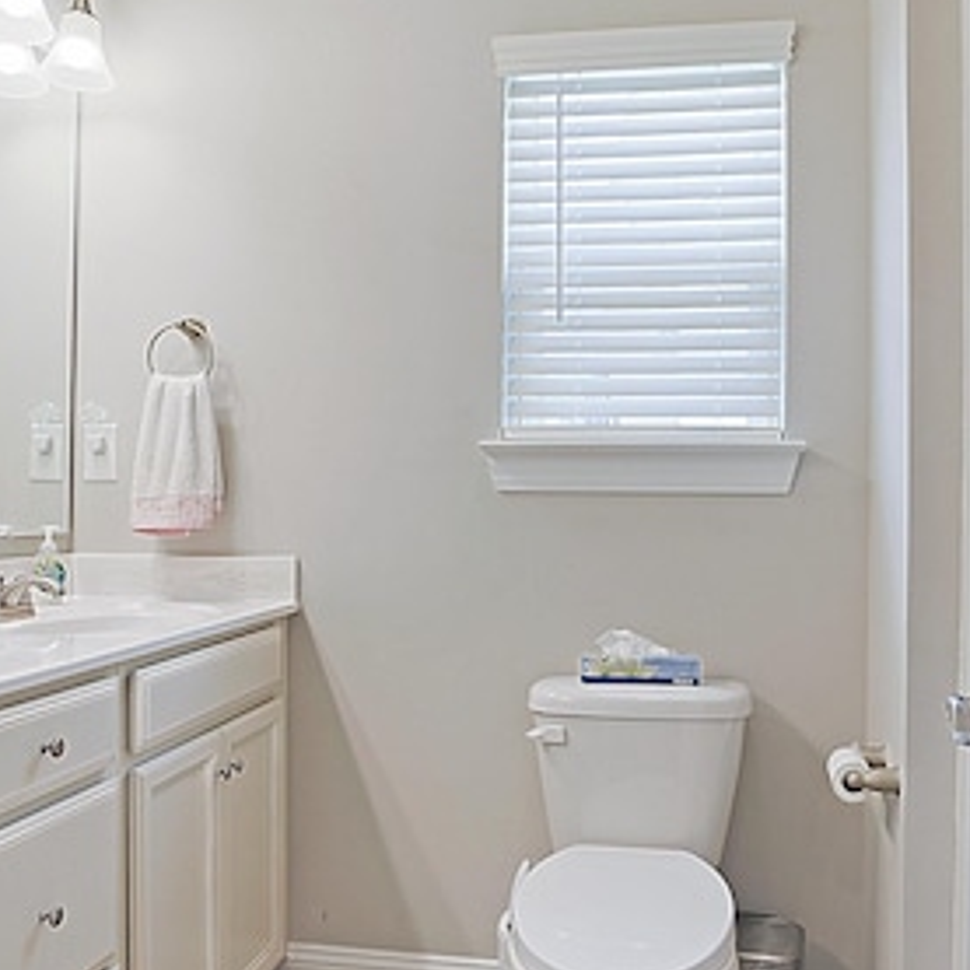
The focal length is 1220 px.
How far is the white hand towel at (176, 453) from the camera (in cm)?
252.0
